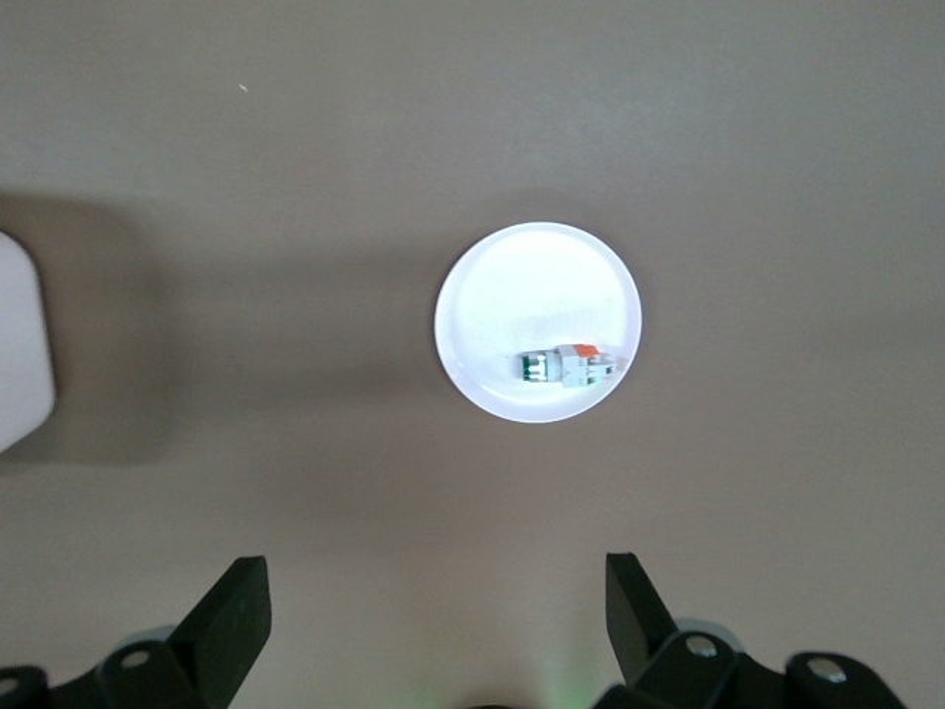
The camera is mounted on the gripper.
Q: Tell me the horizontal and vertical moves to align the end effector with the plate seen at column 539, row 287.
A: 7.1 centimeters to the right, 8.1 centimeters up.
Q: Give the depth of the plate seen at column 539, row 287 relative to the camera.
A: 51.1 centimeters.
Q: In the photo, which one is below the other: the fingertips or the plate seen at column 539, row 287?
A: The fingertips.
